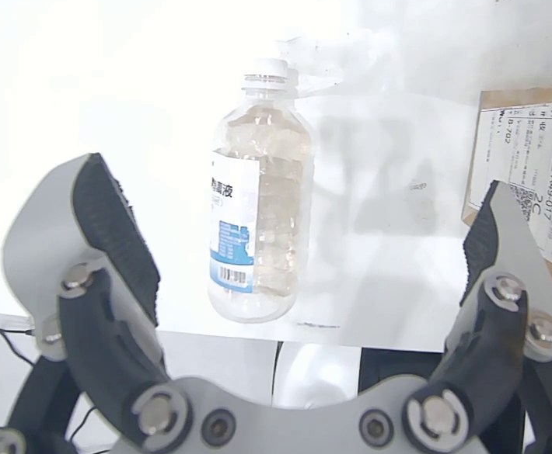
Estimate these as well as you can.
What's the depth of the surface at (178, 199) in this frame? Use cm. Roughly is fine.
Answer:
31 cm
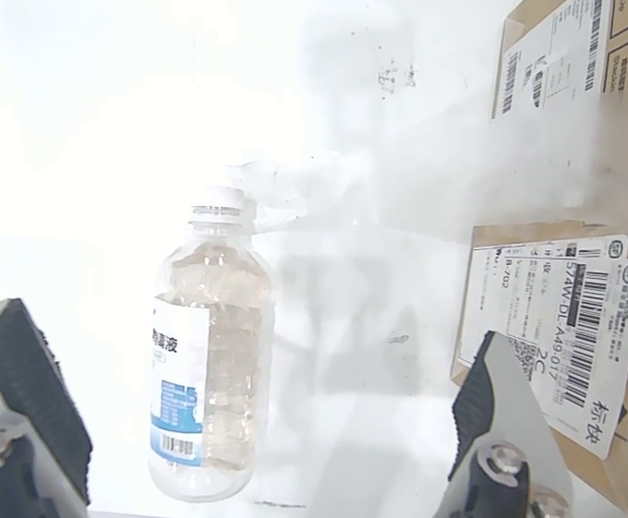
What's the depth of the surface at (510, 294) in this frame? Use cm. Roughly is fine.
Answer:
25 cm
